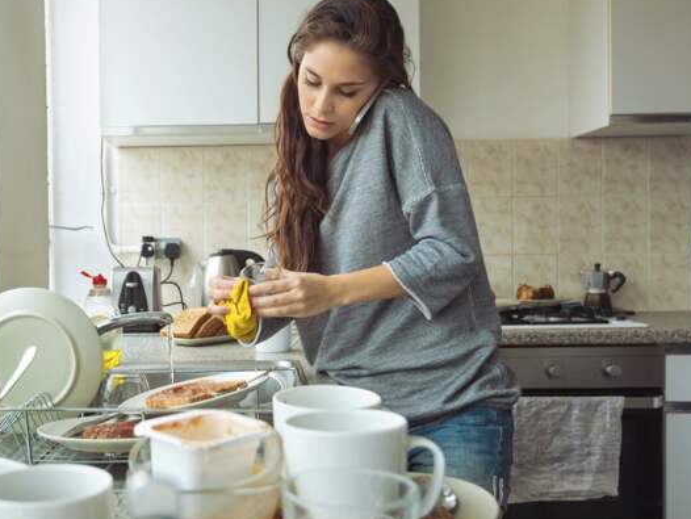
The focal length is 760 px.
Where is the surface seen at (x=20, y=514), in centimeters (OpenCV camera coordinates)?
(-18, 14, 41)

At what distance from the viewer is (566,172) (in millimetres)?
2756

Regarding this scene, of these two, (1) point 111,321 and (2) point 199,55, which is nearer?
(1) point 111,321

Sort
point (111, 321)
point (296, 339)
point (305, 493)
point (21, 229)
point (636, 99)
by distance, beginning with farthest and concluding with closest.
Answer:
point (636, 99) → point (296, 339) → point (21, 229) → point (111, 321) → point (305, 493)

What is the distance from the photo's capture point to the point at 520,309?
8.03 feet

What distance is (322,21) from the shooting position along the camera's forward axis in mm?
1182

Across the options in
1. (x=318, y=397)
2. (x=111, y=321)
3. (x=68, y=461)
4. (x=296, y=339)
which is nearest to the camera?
(x=318, y=397)

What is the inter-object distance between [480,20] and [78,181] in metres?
1.58

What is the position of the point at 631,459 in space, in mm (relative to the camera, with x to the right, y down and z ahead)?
(802, 561, 2160)

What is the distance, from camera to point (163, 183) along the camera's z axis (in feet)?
9.02

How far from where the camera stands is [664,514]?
217 centimetres

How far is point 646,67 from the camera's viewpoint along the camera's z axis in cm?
238

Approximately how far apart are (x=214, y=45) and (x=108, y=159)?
26.0 inches

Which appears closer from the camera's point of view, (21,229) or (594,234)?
(21,229)

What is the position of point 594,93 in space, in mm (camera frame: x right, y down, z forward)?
(821, -546, 2526)

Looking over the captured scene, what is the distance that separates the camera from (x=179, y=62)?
2.40 meters

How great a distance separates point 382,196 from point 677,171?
1.96 m

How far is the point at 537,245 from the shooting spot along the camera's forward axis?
9.03 feet

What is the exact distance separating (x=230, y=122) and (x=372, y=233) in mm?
1383

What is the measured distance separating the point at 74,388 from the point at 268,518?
54 cm

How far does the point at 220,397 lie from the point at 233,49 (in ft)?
5.54

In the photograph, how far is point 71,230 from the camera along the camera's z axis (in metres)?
2.78

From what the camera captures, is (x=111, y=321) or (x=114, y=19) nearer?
(x=111, y=321)
